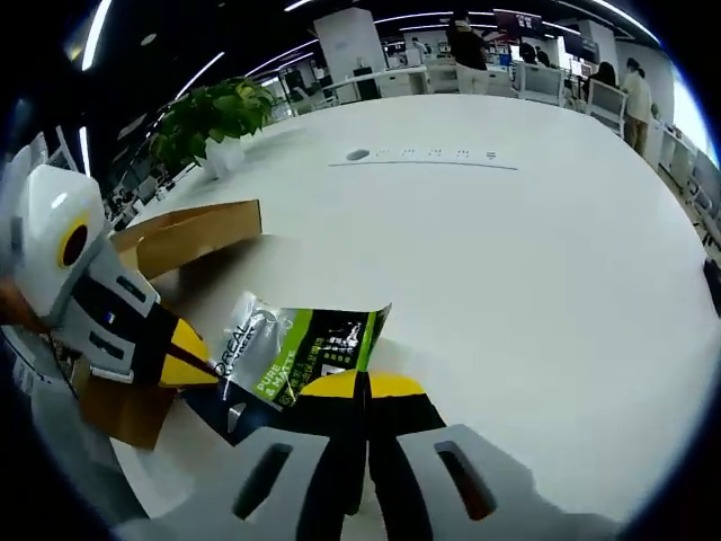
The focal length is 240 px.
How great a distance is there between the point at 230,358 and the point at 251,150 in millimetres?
757

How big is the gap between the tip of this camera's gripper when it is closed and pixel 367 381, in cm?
3.1

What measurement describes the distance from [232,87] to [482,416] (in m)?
0.757

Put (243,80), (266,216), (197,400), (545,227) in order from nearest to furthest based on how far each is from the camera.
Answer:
(197,400)
(545,227)
(266,216)
(243,80)

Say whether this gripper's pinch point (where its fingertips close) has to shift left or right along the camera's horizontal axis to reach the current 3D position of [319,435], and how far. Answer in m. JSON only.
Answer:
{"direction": "left", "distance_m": 0.024}

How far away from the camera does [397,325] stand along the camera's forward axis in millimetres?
157

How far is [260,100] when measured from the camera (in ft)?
1.652

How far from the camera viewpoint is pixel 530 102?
48.6 centimetres

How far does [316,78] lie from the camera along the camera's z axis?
4.292 m

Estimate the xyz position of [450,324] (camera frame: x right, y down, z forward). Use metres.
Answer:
(0.059, 0.038, 0.147)

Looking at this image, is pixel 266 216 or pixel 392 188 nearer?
pixel 392 188

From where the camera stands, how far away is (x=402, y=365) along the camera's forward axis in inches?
5.40

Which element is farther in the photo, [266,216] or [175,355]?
[266,216]

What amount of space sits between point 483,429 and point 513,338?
0.201 ft

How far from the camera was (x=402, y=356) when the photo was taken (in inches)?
5.57

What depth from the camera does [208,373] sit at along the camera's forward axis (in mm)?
131

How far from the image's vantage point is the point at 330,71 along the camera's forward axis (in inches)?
157.70

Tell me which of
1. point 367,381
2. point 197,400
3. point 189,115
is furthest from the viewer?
point 189,115

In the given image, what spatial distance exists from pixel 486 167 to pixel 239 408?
14.19 inches

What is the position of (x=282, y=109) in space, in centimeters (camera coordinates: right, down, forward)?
(-183.9, -363.0, 441.9)

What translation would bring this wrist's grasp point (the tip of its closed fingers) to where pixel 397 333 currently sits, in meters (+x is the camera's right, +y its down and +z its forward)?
(0.012, -0.011, 0.026)

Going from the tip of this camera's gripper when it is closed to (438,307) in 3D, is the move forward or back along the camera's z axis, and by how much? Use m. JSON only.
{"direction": "forward", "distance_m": 0.030}

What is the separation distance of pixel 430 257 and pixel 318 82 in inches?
234.74

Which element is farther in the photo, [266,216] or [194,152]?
[194,152]

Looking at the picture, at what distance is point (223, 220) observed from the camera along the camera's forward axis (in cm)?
20.1

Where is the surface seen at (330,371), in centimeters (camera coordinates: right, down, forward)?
(-1.9, 6.4, 13.4)

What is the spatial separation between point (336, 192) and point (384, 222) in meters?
0.103
